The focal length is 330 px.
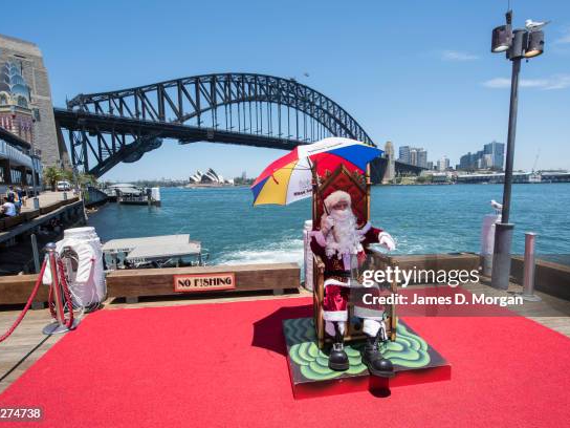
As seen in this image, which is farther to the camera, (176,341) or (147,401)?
(176,341)

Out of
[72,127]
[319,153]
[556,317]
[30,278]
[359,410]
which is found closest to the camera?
[359,410]

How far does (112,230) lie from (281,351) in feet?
134

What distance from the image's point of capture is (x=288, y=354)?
13.7ft

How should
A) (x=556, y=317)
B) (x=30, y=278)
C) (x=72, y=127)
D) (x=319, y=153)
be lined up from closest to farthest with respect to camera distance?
(x=319, y=153) < (x=556, y=317) < (x=30, y=278) < (x=72, y=127)

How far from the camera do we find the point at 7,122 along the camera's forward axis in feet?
177

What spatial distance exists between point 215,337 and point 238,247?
21549 mm

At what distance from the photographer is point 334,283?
4.05 m

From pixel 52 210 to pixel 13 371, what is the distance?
25.3 m

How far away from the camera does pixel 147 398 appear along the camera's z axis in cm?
365

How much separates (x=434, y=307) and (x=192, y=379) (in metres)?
4.09

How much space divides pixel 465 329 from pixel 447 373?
1523mm

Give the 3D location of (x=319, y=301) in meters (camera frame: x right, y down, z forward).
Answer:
(0.43, 1.10, 4.17)

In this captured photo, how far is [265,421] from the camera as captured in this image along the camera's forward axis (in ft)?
10.6

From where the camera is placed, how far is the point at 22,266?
17.3 meters

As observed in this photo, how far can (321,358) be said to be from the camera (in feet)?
13.4

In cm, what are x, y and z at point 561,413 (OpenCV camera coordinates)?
(270, 195, 318)

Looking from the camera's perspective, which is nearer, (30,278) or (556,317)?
(556,317)

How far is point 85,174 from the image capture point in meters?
63.1

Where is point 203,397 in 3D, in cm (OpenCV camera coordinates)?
(-88, 199, 363)

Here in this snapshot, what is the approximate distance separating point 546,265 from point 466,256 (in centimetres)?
138

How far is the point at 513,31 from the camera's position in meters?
6.05

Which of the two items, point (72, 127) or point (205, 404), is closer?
point (205, 404)
